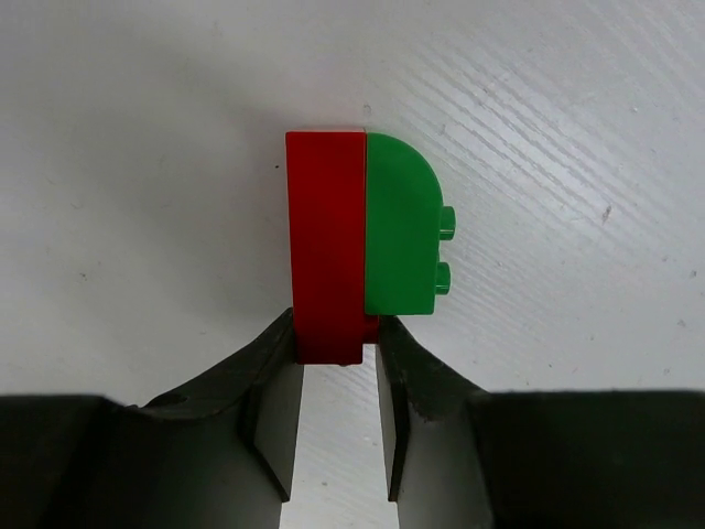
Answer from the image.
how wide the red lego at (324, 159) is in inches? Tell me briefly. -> Looks like 0.7 in.
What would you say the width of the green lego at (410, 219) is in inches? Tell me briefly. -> About 1.0 in.
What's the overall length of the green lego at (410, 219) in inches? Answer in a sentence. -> It comes to about 1.7 in.
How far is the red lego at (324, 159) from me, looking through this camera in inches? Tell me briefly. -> 4.1 in, roughly.
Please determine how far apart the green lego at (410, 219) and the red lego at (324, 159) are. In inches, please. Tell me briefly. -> Just about 1.0 in.
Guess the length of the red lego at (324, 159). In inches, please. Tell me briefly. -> Probably 2.5 in.
